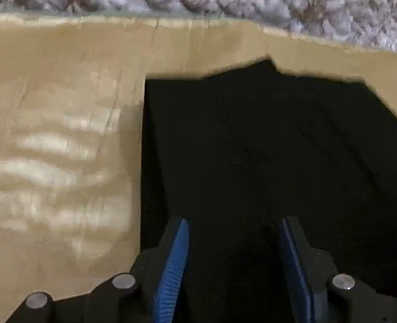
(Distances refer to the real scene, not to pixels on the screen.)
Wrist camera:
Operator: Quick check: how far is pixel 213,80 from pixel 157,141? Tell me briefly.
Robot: Roughly 7.7 centimeters.
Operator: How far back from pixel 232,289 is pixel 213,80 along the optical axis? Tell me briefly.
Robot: My estimate is 9.3 centimeters.
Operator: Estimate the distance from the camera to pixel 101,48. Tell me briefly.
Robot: Roughly 27.4 centimeters from the viewpoint.
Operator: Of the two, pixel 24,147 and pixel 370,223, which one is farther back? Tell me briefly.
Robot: The more distant is pixel 24,147.
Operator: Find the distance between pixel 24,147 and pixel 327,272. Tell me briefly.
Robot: I get 20.2 centimeters.
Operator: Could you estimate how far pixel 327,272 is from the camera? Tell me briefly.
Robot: Maybe 8.6 centimeters.
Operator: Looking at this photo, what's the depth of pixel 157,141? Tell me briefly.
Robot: 17.0 centimeters.
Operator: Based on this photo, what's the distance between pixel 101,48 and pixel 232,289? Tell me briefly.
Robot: That's roughly 25.2 centimeters.
